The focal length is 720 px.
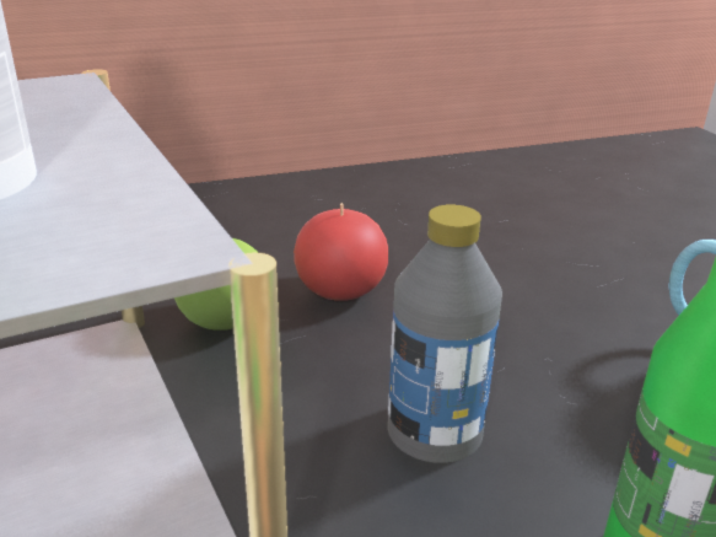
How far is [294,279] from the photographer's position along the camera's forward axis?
2.207 feet

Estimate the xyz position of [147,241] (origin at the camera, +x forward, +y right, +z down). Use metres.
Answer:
(0.278, -0.082, -0.010)

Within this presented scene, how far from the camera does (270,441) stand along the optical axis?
0.297 metres

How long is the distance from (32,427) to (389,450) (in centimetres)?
24.0

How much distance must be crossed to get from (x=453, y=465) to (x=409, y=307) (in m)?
0.117

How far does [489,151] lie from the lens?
98.6 cm

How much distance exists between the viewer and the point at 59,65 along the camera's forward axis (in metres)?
0.761

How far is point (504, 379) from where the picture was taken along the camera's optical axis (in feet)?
1.798

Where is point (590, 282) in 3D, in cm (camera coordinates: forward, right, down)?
(67.9, 21.8, 1.3)

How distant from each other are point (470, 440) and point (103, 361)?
11.05 inches

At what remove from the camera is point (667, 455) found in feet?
1.109

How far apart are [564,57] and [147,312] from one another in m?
0.655

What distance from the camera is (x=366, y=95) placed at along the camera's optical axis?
0.894 m

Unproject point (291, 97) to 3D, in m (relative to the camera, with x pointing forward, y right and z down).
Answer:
(0.863, -0.080, -0.205)

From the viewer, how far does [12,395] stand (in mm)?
509

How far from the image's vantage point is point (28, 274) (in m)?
0.254
